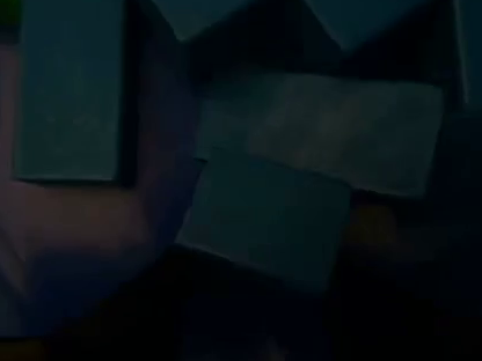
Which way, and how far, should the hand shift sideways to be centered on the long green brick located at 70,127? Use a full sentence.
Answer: Lining my fingers up with the long green brick located at 70,127 takes a sideways move of 4.6 centimetres left.
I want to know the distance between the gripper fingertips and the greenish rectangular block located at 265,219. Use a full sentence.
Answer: Distance from the claw tips to the greenish rectangular block located at 265,219 is estimated at 2.8 centimetres.
